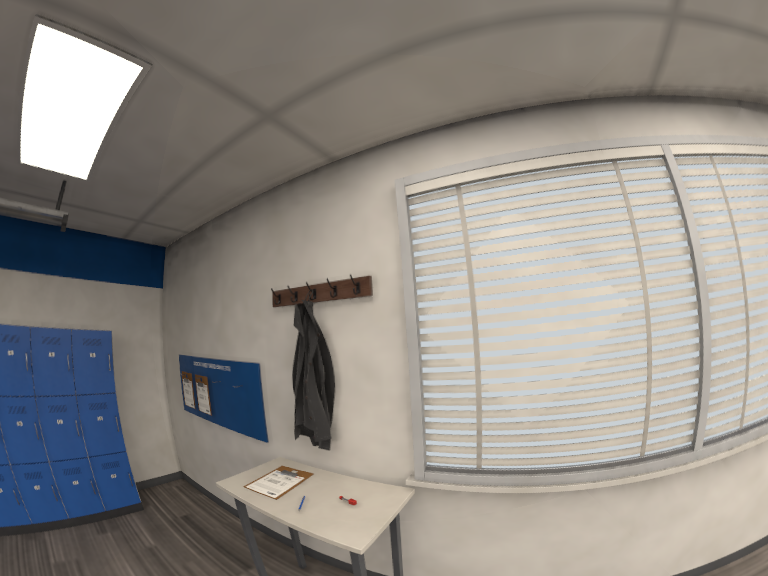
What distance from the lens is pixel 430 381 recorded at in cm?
125.8

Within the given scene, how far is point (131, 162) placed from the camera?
119.5 cm

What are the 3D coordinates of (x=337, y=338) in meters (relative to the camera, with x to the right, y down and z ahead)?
(-0.241, 0.262, 1.514)

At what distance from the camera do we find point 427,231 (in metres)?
1.322

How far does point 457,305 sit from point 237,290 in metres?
1.537

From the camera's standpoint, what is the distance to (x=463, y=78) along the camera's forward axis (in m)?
1.009

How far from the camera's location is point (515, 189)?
1.151m

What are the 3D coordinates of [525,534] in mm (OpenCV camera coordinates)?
(673, 1172, 955)

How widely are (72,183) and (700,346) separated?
3571 millimetres

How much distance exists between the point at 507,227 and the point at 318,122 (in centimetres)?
101.1

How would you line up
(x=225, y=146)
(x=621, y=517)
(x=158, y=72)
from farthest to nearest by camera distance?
1. (x=225, y=146)
2. (x=621, y=517)
3. (x=158, y=72)

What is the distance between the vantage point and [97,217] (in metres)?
1.672

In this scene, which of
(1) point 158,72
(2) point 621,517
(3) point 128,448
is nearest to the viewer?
(1) point 158,72

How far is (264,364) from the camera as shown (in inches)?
69.21

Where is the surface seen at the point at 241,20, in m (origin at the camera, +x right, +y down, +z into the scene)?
(-0.472, -0.885, 0.618)

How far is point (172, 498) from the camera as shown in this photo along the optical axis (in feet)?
6.251

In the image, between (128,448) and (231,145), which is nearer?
(231,145)

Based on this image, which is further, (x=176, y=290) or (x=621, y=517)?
(x=176, y=290)

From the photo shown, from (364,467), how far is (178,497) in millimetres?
2359

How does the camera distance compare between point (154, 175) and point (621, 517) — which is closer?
point (621, 517)

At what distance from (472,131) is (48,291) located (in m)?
3.579

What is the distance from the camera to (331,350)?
5.005 feet

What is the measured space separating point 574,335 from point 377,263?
0.953 meters
